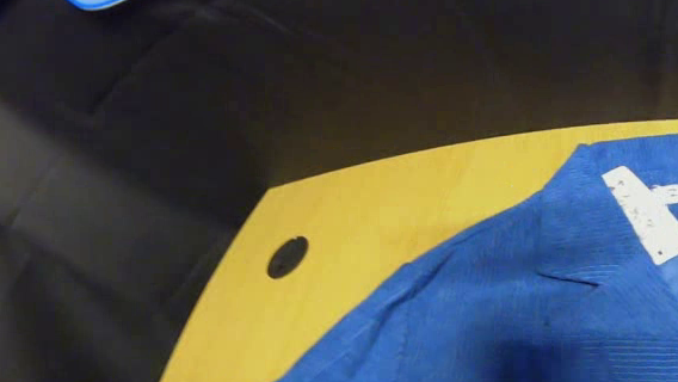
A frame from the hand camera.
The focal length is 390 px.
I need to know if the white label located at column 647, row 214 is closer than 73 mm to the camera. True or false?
false

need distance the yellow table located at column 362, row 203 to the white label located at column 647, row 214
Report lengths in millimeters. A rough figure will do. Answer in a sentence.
The distance separating the yellow table located at column 362, row 203 and the white label located at column 647, row 214 is roughly 247 mm.

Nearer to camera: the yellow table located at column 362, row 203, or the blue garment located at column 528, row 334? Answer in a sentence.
Weighing the yellow table located at column 362, row 203 against the blue garment located at column 528, row 334 for camera distance, the nearer is the blue garment.

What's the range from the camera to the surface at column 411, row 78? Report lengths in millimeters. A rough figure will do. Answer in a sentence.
From the viewpoint of this photo, the surface at column 411, row 78 is 319 mm away.

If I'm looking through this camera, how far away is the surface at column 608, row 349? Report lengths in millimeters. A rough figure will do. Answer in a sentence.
The surface at column 608, row 349 lies at roughly 132 mm from the camera.

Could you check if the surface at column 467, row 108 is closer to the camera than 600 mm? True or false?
true

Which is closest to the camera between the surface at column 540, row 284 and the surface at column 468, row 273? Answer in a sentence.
The surface at column 540, row 284 and the surface at column 468, row 273 differ in depth, and the closer of them is the surface at column 540, row 284.

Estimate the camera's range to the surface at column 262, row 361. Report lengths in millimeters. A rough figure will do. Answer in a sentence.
Measured from the camera, the surface at column 262, row 361 is 273 mm away.

